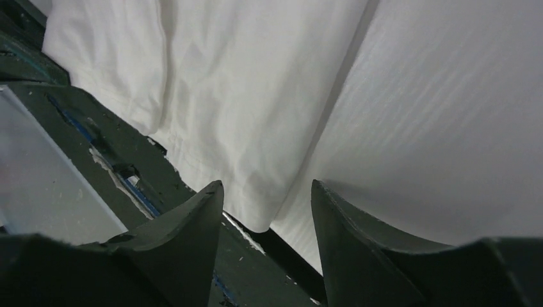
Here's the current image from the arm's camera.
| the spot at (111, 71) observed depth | 21.6 cm |
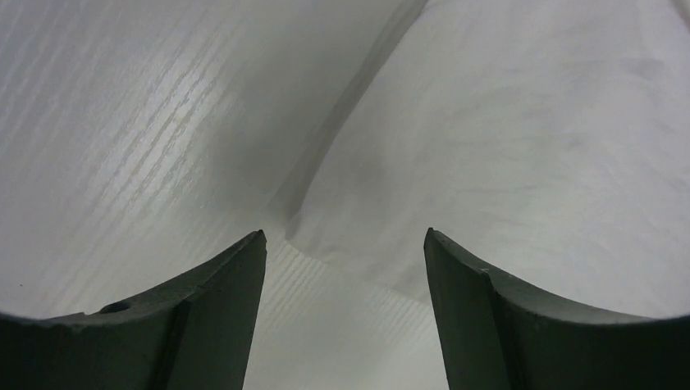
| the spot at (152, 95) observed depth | 14.3 cm |
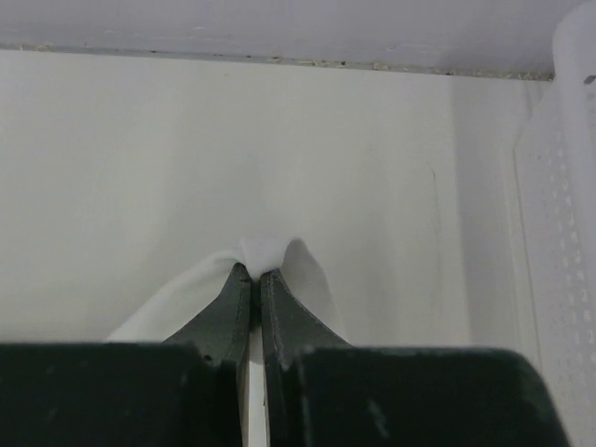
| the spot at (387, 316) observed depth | 28.6 cm |
